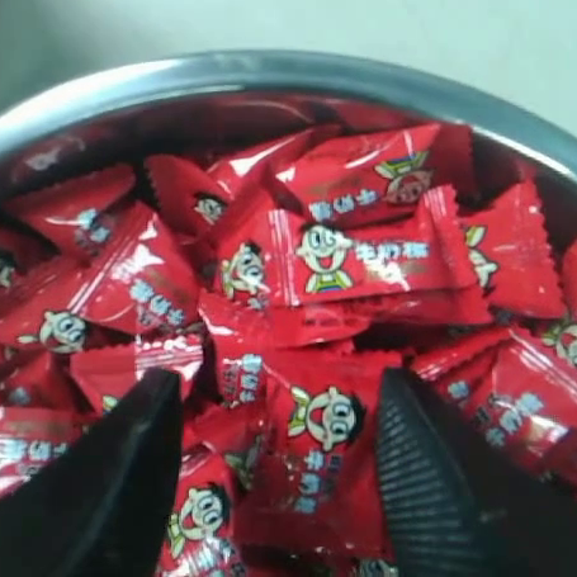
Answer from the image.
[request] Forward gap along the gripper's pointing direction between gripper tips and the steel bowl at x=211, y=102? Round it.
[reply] 1 in
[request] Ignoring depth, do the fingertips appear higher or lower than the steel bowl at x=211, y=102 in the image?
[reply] Lower
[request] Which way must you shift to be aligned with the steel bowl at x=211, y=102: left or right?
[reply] Left
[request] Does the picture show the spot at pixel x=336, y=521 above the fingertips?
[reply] No
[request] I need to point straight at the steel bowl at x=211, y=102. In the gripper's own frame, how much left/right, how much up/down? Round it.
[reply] Left: 1 in; up: 2 in
